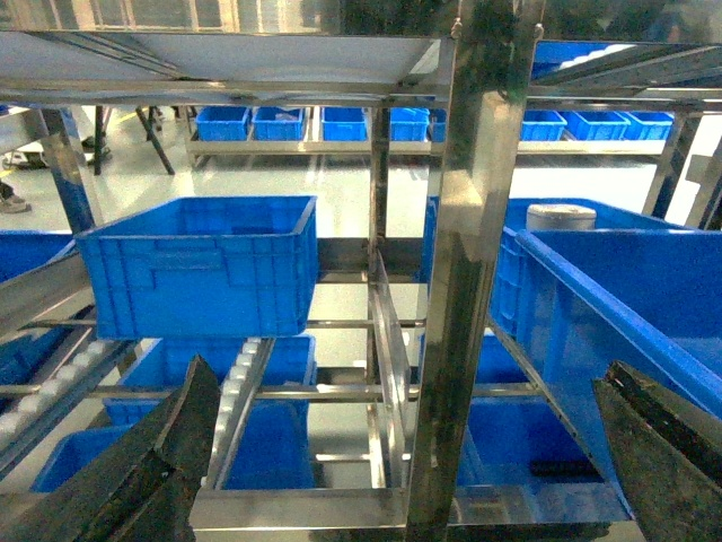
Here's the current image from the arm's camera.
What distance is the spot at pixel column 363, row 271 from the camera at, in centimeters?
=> 108.5 centimeters
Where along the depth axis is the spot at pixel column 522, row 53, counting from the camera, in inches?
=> 8.3 inches
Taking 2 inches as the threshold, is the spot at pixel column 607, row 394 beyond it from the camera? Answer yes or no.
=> yes
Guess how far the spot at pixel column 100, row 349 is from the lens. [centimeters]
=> 67.9 centimeters
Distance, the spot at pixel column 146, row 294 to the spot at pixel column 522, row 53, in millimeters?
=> 616 millimeters
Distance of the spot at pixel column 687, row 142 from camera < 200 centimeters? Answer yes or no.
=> yes
